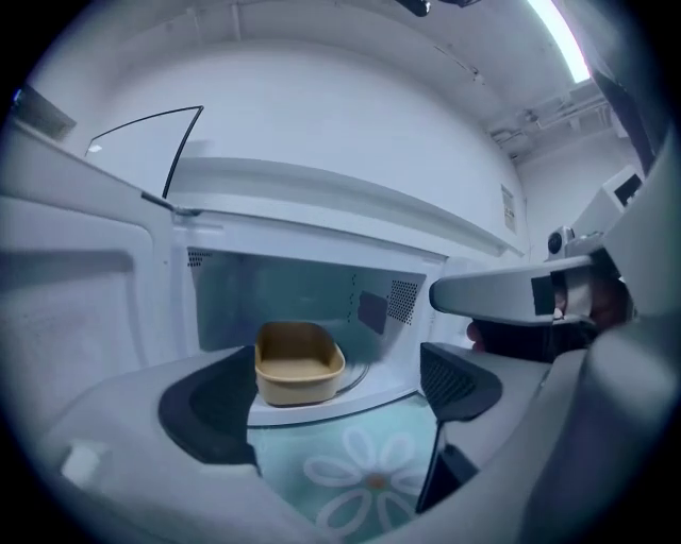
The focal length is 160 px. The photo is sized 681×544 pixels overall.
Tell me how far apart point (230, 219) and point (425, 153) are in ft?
4.618

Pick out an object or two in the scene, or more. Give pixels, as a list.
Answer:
- tan food container (298,363)

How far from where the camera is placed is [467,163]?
112.5 centimetres

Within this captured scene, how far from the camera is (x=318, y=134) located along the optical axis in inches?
30.45

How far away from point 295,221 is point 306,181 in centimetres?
92.8

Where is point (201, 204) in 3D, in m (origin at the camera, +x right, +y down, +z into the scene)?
(-0.121, -0.057, 0.109)

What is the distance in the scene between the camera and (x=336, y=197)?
3.164ft

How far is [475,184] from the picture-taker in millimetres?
1153

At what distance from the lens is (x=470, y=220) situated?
1.129 metres

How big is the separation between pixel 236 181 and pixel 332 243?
40.04 inches

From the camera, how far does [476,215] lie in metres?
1.154

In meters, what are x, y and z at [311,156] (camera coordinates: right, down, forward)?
(-0.160, -0.624, 0.772)

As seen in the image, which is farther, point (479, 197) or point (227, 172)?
point (479, 197)

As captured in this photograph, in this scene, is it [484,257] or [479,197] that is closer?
[479,197]

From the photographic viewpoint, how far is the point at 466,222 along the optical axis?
1.143 metres

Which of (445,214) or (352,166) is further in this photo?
(445,214)

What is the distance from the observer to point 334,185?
3.099 ft

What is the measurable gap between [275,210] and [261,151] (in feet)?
2.926
